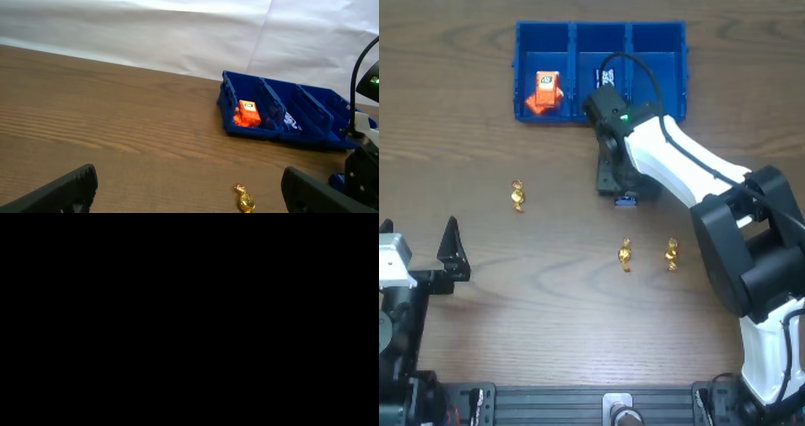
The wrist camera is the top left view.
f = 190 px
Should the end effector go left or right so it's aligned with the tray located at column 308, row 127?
right

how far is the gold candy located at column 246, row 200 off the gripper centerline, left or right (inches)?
right by 3.0 inches

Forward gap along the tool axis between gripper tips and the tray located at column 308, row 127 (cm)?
30.2 centimetres

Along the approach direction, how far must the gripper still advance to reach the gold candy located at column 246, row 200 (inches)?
4.4 inches

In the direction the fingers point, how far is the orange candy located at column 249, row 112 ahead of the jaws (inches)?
11.2 inches

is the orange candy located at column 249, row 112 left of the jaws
nope

